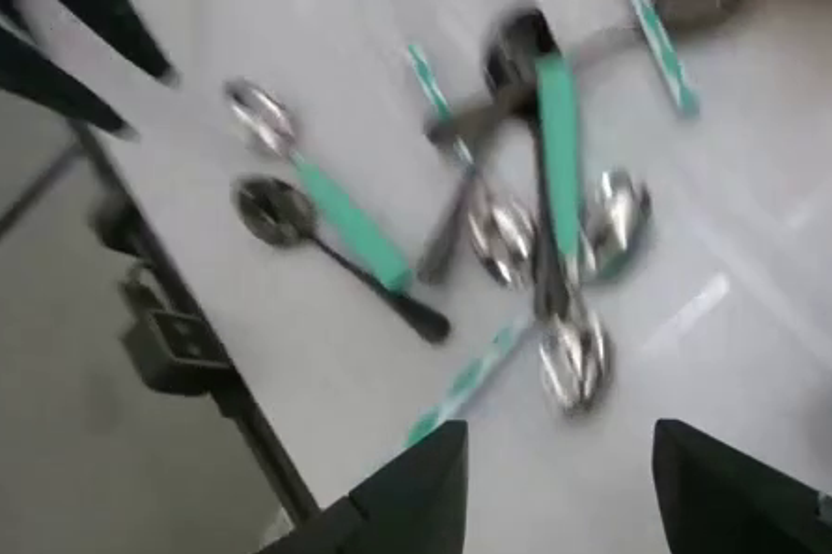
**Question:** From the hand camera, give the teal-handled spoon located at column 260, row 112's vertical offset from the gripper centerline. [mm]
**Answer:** Approximately 56mm up.

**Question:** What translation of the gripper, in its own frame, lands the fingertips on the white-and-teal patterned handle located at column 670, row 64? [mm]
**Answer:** Looks like 79mm to the right, 80mm up and 254mm forward.

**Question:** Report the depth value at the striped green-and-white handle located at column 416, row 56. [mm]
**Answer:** I'd say 374mm.

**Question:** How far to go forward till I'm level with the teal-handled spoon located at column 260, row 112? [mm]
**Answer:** About 343mm, forward only.

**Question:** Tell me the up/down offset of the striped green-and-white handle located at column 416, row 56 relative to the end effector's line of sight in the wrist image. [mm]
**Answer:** Move 88mm up.

